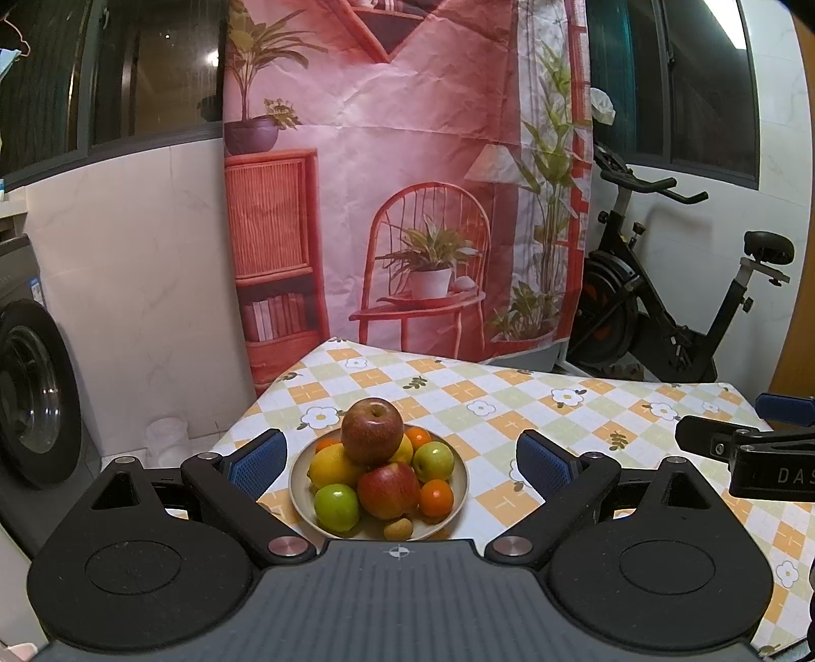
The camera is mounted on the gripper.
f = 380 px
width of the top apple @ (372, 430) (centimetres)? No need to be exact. Approx. 7cm.
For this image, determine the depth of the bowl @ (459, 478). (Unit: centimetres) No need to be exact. Approx. 40cm.
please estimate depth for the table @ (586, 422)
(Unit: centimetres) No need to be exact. Approx. 52cm.
